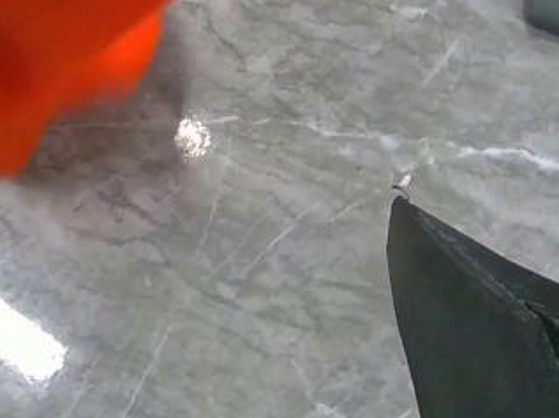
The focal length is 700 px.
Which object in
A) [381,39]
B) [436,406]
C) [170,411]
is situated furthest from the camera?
[381,39]

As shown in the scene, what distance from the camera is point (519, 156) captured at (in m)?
0.328

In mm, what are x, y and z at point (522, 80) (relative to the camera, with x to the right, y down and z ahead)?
(114, -61, 332)

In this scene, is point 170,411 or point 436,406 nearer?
point 436,406

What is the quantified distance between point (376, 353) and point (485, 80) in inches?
5.36

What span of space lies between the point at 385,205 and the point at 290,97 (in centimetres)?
6.7

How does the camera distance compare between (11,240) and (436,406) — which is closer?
(436,406)

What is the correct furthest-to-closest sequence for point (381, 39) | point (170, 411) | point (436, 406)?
point (381, 39), point (170, 411), point (436, 406)

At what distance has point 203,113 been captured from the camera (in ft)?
1.088

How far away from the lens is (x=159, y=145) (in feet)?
1.082

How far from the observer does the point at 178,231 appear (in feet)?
1.065

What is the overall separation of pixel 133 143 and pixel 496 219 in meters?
0.171

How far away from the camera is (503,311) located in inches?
3.72

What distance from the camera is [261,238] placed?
32.4 centimetres

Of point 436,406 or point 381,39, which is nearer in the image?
point 436,406

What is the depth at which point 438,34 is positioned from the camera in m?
0.336

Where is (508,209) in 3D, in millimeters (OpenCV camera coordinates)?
(102, -1, 325)

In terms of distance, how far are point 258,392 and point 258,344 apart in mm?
20

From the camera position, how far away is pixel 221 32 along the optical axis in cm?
33.7

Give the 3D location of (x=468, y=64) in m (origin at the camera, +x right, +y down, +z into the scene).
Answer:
(0.089, -0.069, 0.334)

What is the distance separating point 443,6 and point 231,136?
12.1cm

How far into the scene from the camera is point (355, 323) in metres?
0.319

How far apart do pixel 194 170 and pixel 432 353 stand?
218 mm
